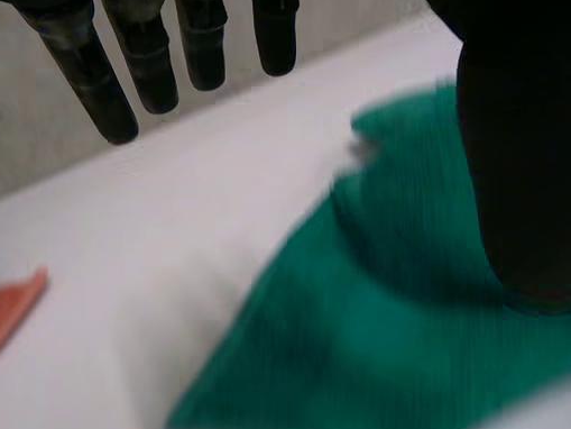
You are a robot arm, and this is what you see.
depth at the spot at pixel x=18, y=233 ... 47.5 cm.
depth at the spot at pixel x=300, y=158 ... 42.2 cm.
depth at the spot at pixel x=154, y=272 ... 32.3 cm.
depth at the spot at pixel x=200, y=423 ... 20.1 cm.
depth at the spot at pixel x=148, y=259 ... 34.2 cm.
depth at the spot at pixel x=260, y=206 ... 36.5 cm.
